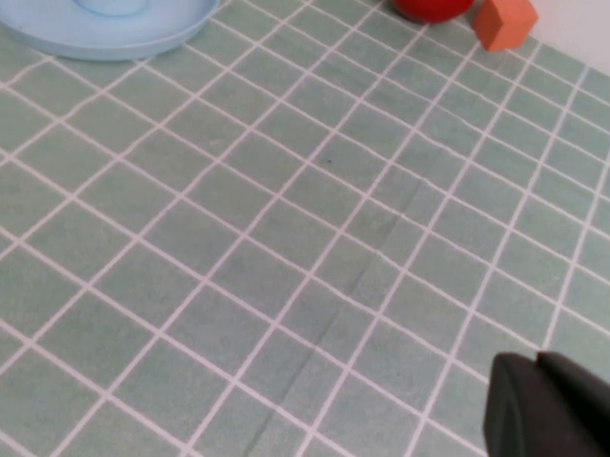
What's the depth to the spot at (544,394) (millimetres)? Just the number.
95
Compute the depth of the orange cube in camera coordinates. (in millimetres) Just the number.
481
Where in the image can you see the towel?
No towel in view
